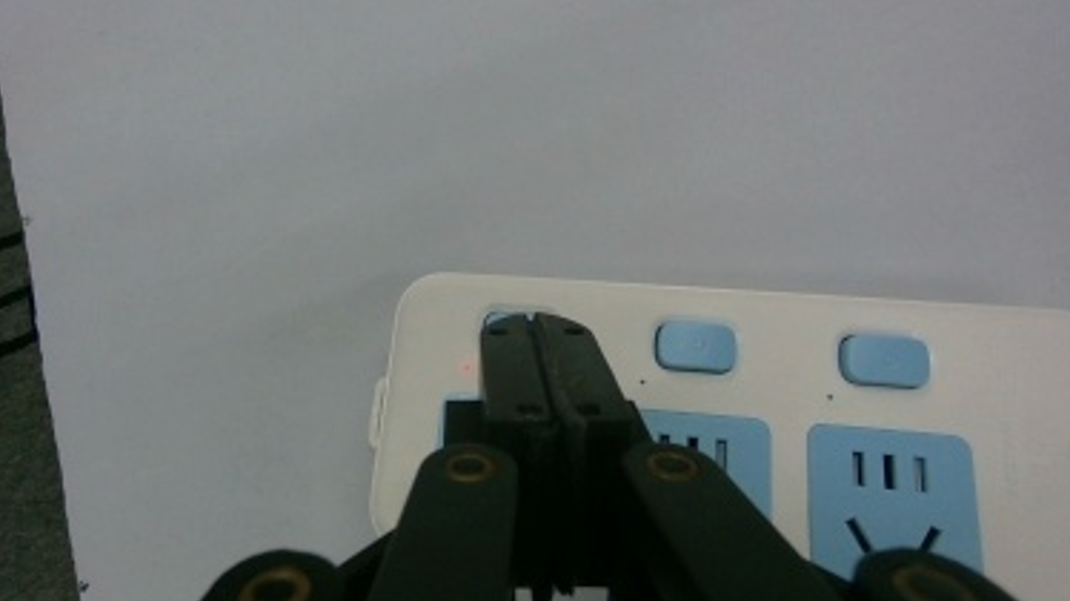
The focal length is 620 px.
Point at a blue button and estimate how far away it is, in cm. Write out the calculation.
Location: (693, 344)
Opposite edges: (655, 343), (732, 349)
Apparent size = √((732 - 655)² + (349 - 343)²) = 77 px
Actual size ≈ 1.8 cm
Depth = focal length × actual size / apparent size = 620 × 1.8 / 77 = 14.5 cm
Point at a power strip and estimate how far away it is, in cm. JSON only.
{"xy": [888, 416], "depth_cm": 13.9}
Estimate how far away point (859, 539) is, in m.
0.133
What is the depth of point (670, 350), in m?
0.146
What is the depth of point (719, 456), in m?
0.141
